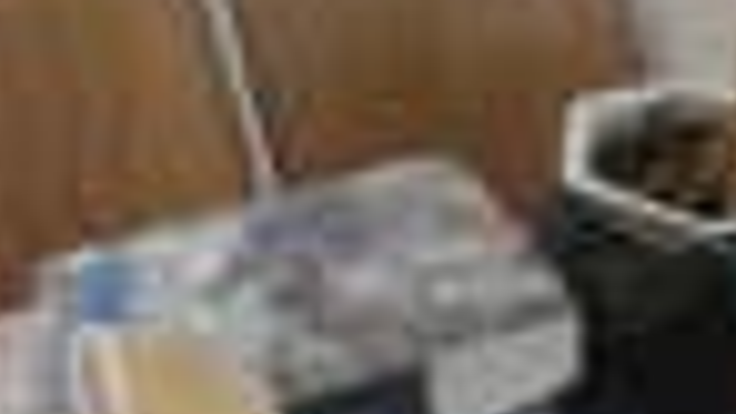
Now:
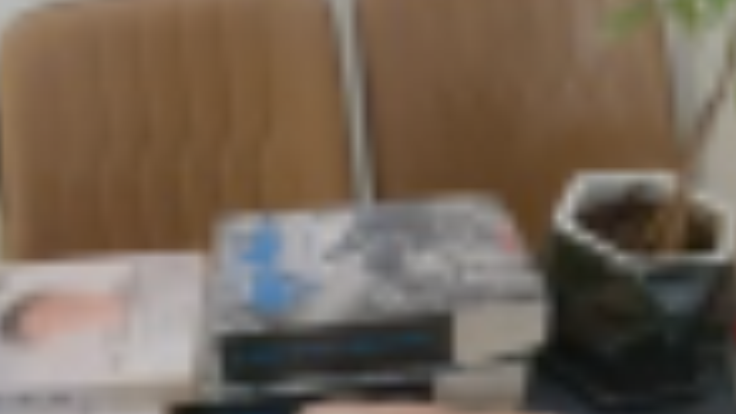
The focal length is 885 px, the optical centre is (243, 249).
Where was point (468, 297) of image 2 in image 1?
[446, 330]
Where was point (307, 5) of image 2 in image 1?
out of view
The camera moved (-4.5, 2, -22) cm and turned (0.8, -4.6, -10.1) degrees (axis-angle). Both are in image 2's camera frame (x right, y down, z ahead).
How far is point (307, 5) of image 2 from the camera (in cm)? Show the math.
Match in image 1: out of view, so can't triangulate
Depth by eye ~ 96.9 cm
